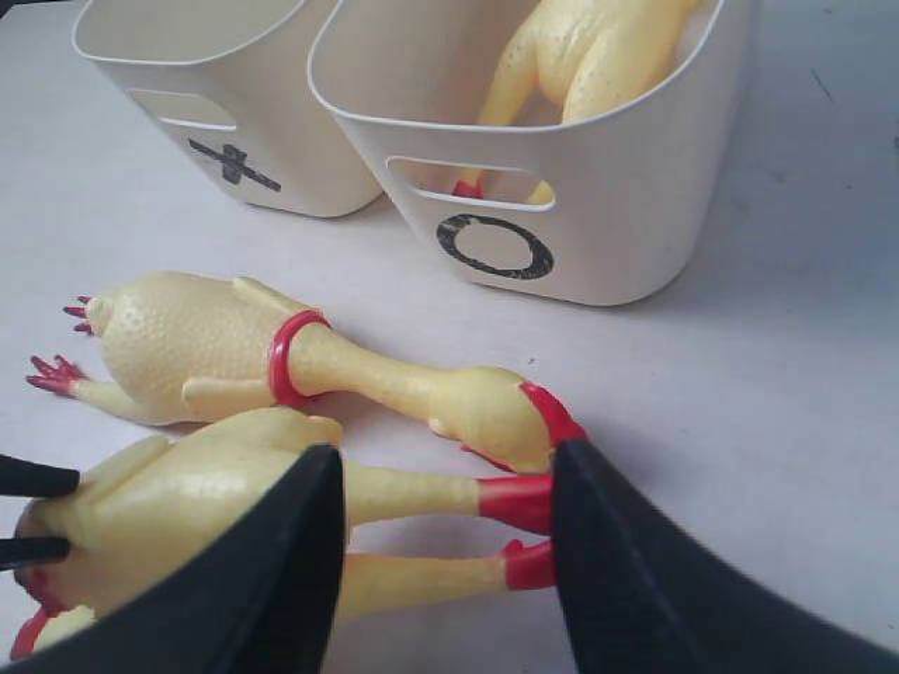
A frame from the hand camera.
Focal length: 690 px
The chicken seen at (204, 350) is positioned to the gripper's left.
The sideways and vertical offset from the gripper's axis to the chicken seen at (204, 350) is 12.3 cm to the left and 7.5 cm down.
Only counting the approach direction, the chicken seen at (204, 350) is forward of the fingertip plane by 23.2 cm.
